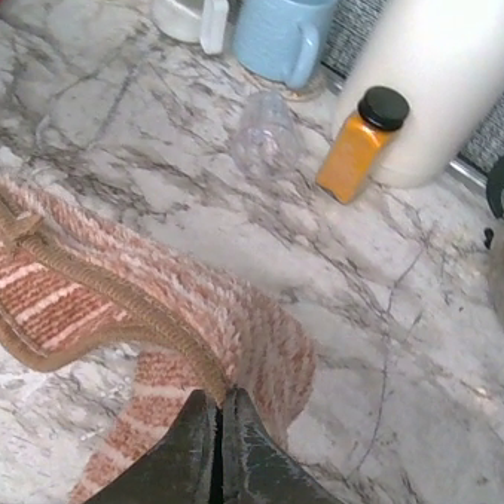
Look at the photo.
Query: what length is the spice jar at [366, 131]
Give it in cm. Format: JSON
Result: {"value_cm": 10.7}
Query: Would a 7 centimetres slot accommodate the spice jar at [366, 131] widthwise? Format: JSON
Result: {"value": true}
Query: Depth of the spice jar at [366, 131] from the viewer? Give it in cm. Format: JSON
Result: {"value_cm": 50.6}
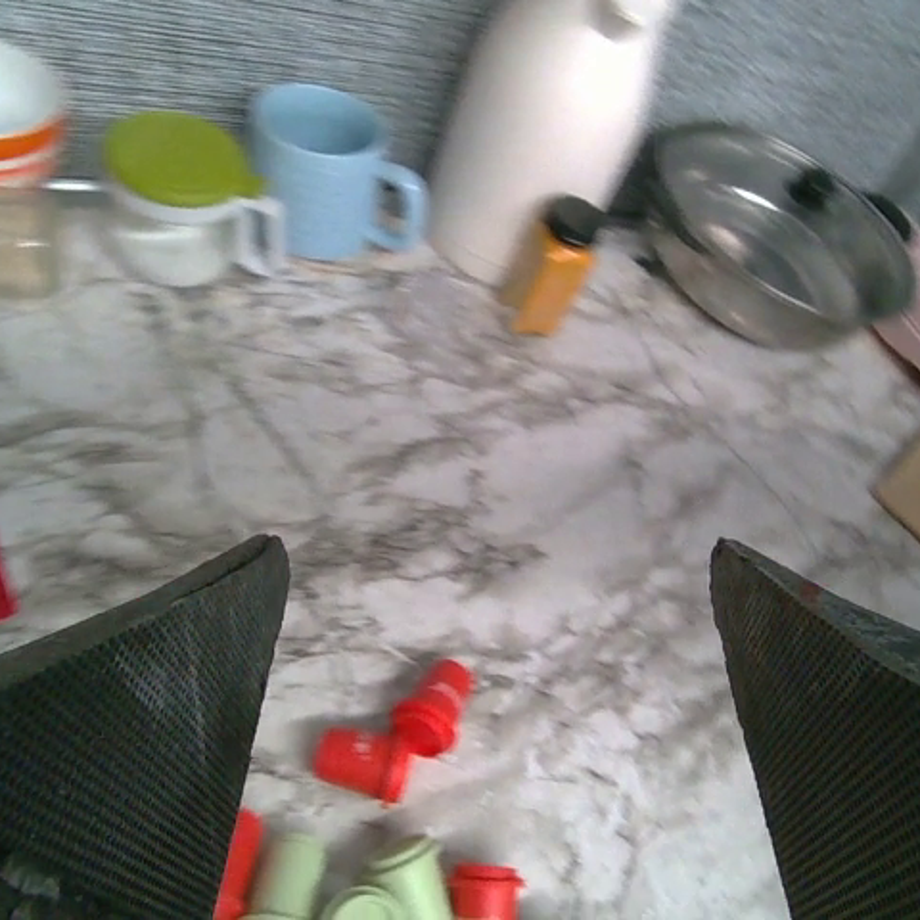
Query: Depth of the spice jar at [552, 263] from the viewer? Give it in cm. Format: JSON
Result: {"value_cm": 53.3}
